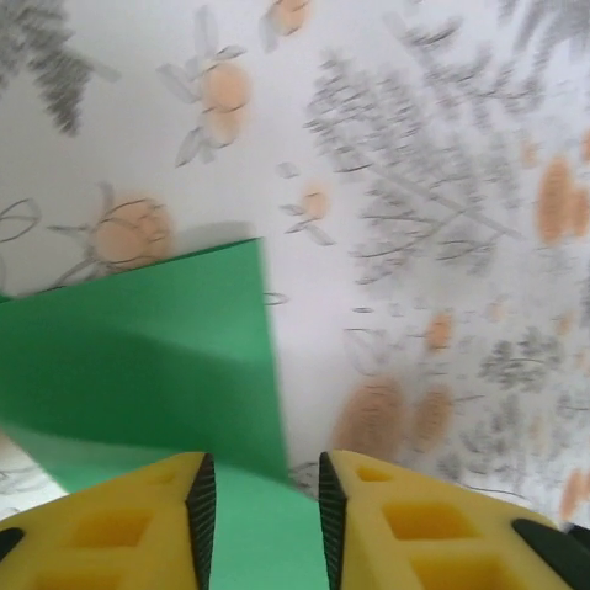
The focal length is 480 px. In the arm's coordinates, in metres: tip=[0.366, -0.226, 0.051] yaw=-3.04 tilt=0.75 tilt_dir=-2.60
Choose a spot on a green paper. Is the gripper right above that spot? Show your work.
Green paper: at (112, 375)
Spot straight below the gripper: (170, 414)
Offset right in the image ≈ -0.015 m
Offset up in the image ≈ 0.014 m
Image right, in the arm's axes = (cos(yaw), sin(yaw)) = (cos(-3.04), sin(-3.04)) = (-0.995, -0.101)
Image up, in the arm's axes = (-sin(yaw), cos(yaw)) = (0.101, -0.995)
Move = offset right · image right + offset up · image up = -0.015 · (-0.995, -0.101) + 0.014 · (0.101, -0.995) = (0.016, -0.012) m
Target = tip + move = (0.366, -0.226) + (0.016, -0.012) = (0.382, -0.238) m
Distance to move = √(0.016² + (-0.012)²) = 0.02000 m
Lined up (within 0.02 m)? 0.02000 ≥ 0.02, so no
